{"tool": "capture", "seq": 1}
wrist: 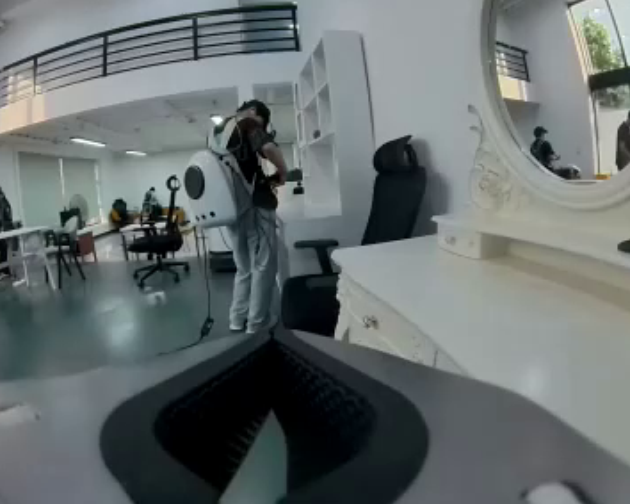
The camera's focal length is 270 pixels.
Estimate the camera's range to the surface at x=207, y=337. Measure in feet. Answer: around 5.6 feet
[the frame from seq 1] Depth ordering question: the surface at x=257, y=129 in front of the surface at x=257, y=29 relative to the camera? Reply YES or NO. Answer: YES
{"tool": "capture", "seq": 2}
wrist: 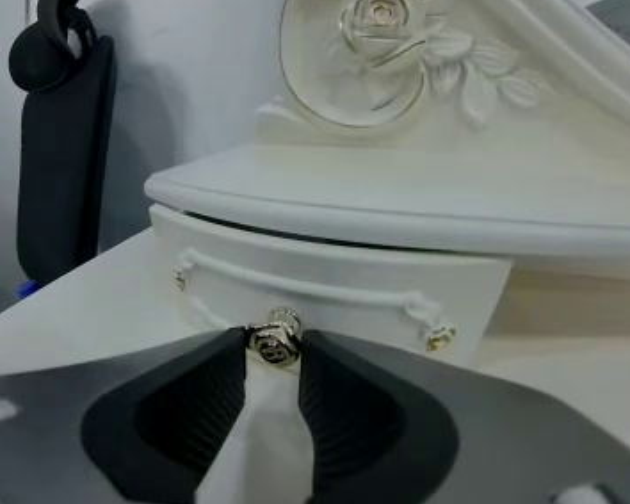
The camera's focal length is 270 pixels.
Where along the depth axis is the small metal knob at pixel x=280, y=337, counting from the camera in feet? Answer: around 0.4 feet
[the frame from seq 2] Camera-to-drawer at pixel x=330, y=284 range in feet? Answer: around 0.4 feet
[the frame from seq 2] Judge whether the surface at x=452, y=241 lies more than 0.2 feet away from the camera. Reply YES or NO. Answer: YES
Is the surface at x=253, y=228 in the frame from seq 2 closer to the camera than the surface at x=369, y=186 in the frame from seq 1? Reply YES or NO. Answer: YES
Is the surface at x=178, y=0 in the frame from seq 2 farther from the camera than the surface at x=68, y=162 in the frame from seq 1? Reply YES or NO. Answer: NO
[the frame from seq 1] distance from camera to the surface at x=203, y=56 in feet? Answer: around 9.8 feet
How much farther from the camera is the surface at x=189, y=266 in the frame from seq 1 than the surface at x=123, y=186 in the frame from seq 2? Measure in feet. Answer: 9.1 feet
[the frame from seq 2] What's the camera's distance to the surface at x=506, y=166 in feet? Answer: around 0.5 feet
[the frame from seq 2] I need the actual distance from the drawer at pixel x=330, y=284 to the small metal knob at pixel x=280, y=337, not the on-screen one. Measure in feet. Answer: around 0.1 feet
